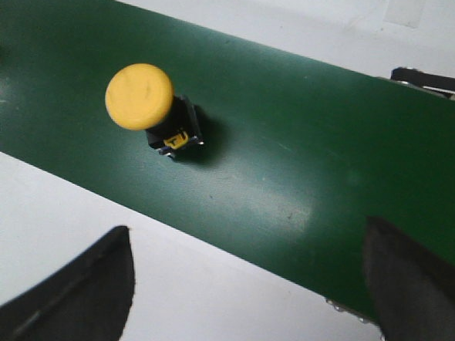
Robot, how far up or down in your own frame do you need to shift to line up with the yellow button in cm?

up by 2.9 centimetres

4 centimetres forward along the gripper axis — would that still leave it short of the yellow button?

yes

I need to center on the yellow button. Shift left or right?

left

